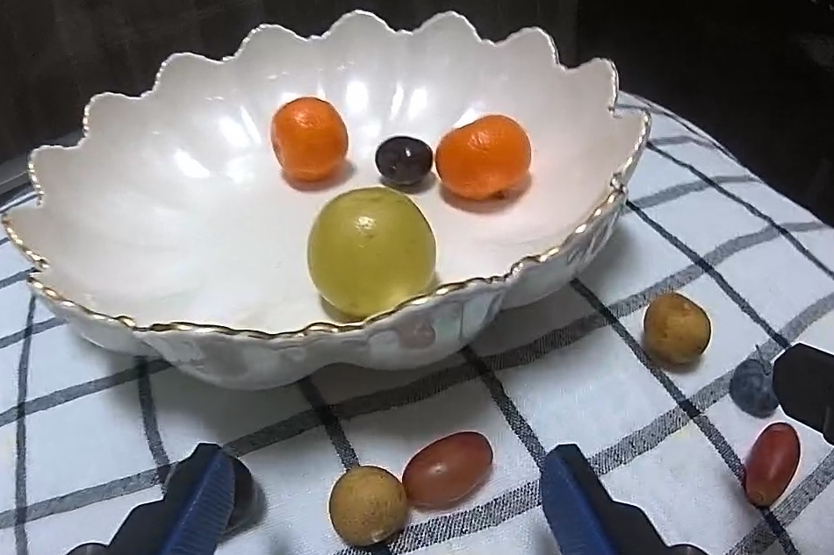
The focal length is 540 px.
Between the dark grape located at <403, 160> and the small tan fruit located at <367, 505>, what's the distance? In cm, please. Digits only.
17.3
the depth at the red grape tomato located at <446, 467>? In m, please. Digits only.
0.152
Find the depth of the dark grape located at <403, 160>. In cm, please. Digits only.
25.7
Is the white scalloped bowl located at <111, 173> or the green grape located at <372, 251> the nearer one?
green grape
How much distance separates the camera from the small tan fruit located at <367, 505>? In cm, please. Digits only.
14.0
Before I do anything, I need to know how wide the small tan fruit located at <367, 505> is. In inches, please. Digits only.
0.9
